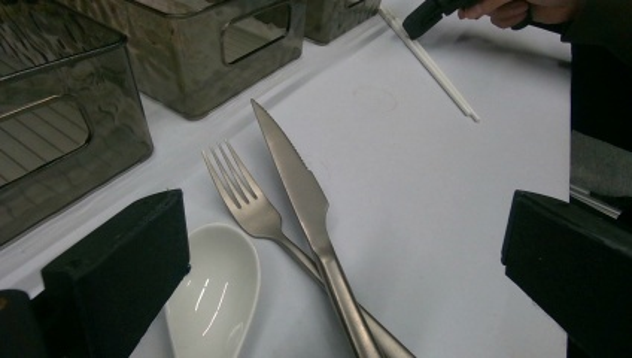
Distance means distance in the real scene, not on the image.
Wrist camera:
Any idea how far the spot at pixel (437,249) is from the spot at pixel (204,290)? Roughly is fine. 5 inches
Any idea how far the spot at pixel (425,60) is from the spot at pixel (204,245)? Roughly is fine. 12 inches
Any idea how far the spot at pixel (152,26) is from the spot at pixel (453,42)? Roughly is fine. 14 inches
